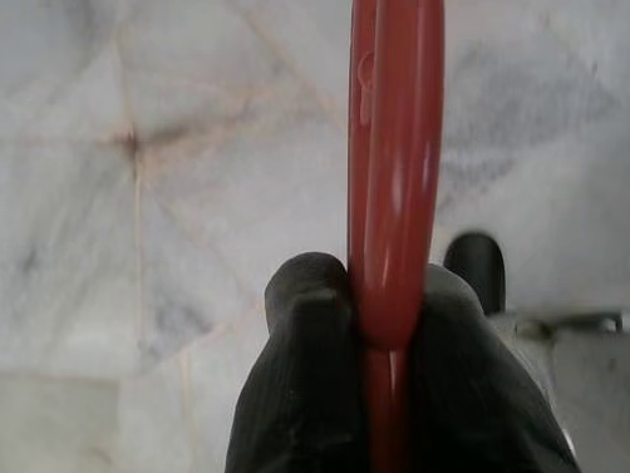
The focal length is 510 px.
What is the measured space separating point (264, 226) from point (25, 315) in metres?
0.356

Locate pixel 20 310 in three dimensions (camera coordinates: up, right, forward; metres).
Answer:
(-0.101, -0.400, 0.701)

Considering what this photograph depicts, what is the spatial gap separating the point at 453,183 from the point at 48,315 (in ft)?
1.838

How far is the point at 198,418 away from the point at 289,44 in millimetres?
492

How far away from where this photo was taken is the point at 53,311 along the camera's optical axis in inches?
27.32

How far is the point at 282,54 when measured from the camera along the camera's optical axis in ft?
2.080

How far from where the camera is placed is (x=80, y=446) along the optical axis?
0.699 metres

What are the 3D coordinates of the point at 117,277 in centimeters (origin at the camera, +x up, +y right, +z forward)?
(-5.5, -25.9, 67.8)

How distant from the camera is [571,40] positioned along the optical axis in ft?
1.935

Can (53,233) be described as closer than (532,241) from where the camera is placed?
No

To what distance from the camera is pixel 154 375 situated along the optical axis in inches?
26.59

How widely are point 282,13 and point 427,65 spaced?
2.061 feet

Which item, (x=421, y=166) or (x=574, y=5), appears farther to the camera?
(x=574, y=5)

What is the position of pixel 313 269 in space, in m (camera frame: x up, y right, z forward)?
(-0.005, 0.000, 0.081)

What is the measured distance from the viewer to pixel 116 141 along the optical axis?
673 millimetres

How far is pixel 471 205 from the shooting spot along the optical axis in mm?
608

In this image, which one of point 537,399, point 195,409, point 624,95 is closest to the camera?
point 537,399

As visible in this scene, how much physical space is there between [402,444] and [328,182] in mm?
572

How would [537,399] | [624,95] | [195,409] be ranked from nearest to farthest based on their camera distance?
[537,399]
[624,95]
[195,409]

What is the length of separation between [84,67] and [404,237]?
72.9 cm

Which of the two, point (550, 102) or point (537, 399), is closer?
point (537, 399)

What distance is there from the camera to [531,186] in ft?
1.964

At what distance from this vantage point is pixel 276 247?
64.4cm
